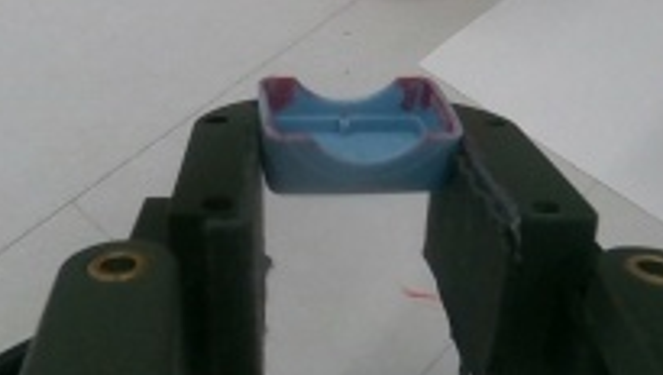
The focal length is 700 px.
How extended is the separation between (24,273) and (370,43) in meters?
0.115

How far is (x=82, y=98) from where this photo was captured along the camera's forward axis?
19.4 cm

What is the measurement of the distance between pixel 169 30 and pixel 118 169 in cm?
5.4

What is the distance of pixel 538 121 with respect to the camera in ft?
0.634

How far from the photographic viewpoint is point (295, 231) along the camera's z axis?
6.66 inches

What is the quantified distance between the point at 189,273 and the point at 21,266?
0.337ft

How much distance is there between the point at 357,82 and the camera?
0.201 m

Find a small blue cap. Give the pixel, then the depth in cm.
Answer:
(360,134), 8.3 cm

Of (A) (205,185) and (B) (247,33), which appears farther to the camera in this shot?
(B) (247,33)

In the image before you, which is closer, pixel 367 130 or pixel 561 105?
pixel 367 130

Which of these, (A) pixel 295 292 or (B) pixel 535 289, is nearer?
(B) pixel 535 289

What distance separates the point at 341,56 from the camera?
0.679 feet

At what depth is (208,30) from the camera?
21.3cm

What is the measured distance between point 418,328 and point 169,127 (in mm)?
86

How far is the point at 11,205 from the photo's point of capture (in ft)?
0.563

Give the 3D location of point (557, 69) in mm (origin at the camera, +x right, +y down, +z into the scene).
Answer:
(64, -33, 205)

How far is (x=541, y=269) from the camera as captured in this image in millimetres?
69

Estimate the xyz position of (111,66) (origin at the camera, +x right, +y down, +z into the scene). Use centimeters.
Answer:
(-6.4, -3.5, 20.2)
